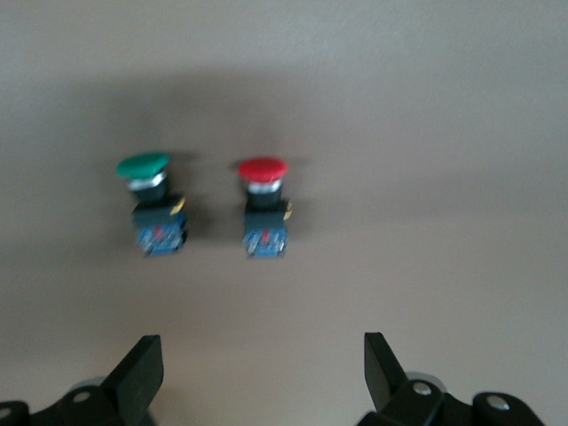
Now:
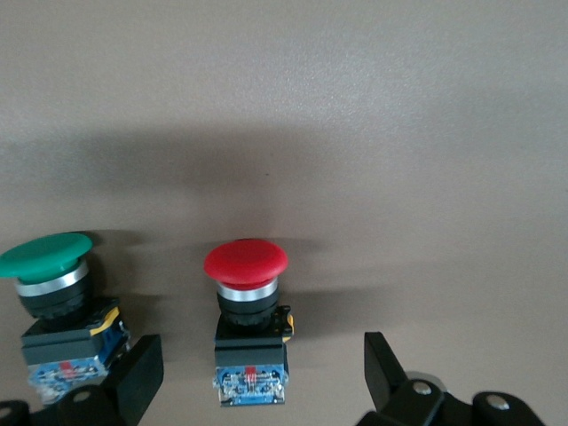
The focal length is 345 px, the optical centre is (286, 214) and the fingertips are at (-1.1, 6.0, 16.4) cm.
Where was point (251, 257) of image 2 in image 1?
[265, 165]
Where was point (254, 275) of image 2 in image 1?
[267, 175]
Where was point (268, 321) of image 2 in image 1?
[275, 206]
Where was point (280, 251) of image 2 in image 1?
[283, 163]
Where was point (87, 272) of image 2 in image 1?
[166, 176]
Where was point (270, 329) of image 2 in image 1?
[277, 209]
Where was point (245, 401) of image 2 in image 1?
[261, 255]
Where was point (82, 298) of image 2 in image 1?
[164, 193]
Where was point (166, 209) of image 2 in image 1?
[212, 136]
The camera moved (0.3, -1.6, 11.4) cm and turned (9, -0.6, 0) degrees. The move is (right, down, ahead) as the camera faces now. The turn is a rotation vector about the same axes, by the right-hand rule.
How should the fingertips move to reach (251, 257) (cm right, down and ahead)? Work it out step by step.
Match in image 1: (265, 165)
Lens distortion: small
Corrected for the turn = (265, 165) rotated by (-9, 0.6, 0) degrees = (269, 220)
Shift in y = 220 − 257 = -37 px
Pixels from centre = 220 − 214 = 6 px
Depth = (focal length × move down − pixels from centre × move ahead) / shift = (345 × (-1.6) − 6 × 11.4) / (-37) = (-552 − 68.4) / (-37) = -620.4 / (-37) = 16.8 cm
Right of the camera = (x − centre x) × depth / focal length = (251 − 286) × 16.8 / 345 = -1.7 cm
Down from the camera = (y − centre y) × depth / focal length = (257 − 214) × 16.8 / 345 = 2.1 cm
Offset = (right, down, depth) − fingertips = (-1.7, 2.1, 16.8) − (-1.1, 6.0, 16.4) = (-0.6, -3.9, 0.4) cm
Between the fingers? no
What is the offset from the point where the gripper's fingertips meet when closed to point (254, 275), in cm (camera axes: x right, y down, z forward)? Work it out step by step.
Match in image 1: (267, 175)
Lens distortion: small
Corrected for the turn = (267, 175) rotated by (-9, 0.6, 0) degrees = (271, 229)
Shift in y = 229 − 275 = -46 px
Pixels from centre = 229 − 214 = 15 px
Depth = (focal length × move down − pixels from centre × move ahead) / shift = (345 × (-1.6) − 15 × 11.4) / (-46) = (-552 − 171) / (-46) = -723 / (-46) = 15.7 cm
Right of the camera = (x − centre x) × depth / focal length = (254 − 286) × 15.7 / 345 = -1.5 cm
Down from the camera = (y − centre y) × depth / focal length = (275 − 214) × 15.7 / 345 = 2.8 cm
Offset = (right, down, depth) − fingertips = (-1.5, 2.8, 15.7) − (-1.1, 6.0, 16.4) = (-0.4, -3.2, -0.7) cm
Between the fingers? no
